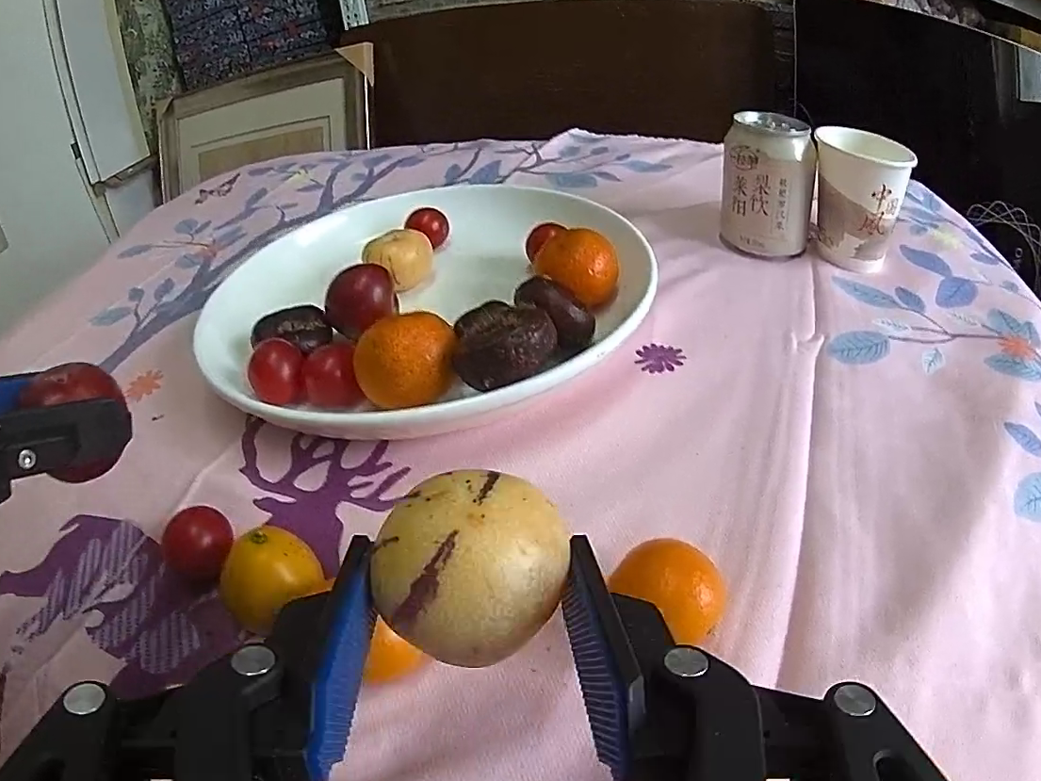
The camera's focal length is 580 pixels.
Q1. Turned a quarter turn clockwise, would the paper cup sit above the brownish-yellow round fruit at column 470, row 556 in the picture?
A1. no

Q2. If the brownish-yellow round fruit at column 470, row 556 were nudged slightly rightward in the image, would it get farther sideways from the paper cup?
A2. no

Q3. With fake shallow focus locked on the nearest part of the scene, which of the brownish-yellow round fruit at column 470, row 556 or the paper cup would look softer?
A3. the paper cup

